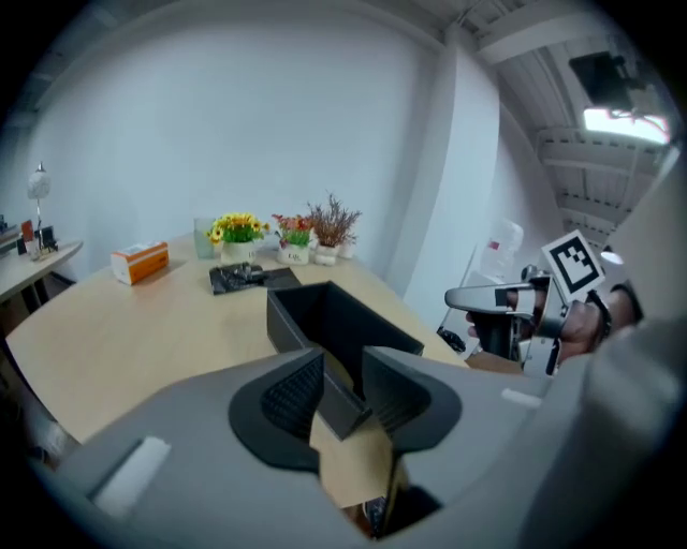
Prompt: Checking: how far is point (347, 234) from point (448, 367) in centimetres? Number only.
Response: 65.6

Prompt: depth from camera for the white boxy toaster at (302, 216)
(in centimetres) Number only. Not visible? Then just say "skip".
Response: skip

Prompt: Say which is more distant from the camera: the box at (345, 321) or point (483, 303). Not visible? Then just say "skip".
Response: box at (345, 321)

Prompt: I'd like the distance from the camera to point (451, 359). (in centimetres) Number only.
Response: 30.4

